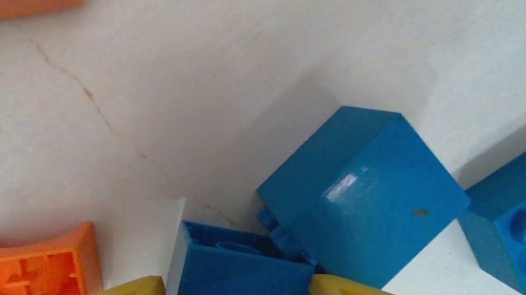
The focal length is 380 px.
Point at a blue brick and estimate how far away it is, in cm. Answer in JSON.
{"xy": [362, 194], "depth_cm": 8.8}
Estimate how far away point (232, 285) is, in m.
0.086
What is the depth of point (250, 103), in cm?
11.1
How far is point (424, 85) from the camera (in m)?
0.118
